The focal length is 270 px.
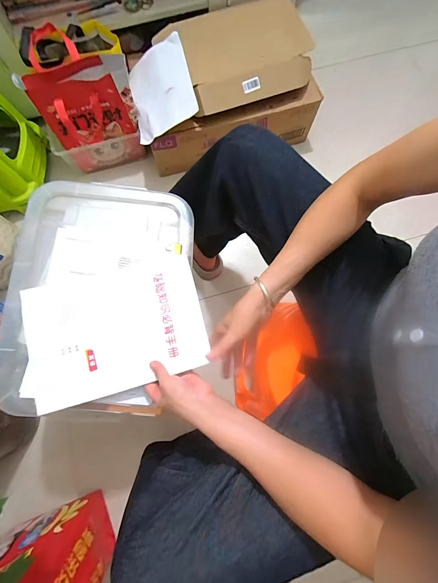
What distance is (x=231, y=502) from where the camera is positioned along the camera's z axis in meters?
0.352

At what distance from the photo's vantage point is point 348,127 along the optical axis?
129.1cm

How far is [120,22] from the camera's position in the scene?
77.4 centimetres

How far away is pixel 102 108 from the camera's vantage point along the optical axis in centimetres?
76.7

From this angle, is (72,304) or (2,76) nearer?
(72,304)

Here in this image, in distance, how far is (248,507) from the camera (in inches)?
13.71

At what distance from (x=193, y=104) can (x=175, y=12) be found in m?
0.356

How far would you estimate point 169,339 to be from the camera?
0.460 metres

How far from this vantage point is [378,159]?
32.4cm

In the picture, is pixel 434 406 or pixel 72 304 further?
pixel 72 304

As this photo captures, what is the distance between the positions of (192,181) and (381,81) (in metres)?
1.213

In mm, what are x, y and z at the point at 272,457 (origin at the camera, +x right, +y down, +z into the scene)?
(65, 203, 349)

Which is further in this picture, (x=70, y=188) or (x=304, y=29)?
(x=304, y=29)

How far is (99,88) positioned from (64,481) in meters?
1.050

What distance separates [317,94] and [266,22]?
0.932ft

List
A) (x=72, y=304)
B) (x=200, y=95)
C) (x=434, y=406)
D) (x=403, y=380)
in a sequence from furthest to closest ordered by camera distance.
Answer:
1. (x=200, y=95)
2. (x=72, y=304)
3. (x=403, y=380)
4. (x=434, y=406)

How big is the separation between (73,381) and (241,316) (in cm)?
29.2

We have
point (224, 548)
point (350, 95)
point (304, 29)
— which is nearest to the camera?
point (224, 548)

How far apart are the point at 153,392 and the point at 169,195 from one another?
39.8cm

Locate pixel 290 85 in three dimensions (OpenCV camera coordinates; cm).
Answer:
(21.7, -62.8, 80.5)

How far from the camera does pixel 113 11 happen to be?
2.492 ft

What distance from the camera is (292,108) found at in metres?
0.836

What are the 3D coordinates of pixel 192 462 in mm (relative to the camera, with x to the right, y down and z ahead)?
(-42, 258, 426)
